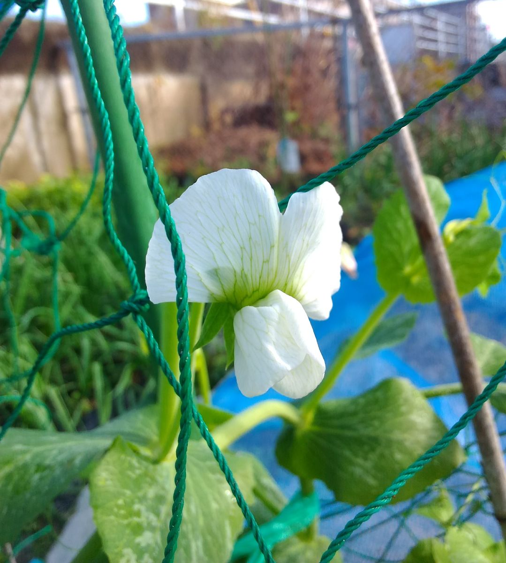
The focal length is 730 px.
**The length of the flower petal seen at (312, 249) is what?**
Approx. 2.1 cm.

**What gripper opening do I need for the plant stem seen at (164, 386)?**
Approx. 0.4 cm.

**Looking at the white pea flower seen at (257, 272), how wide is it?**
Approx. 3.2 cm.

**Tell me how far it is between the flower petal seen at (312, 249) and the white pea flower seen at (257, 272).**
Approx. 1.0 cm.

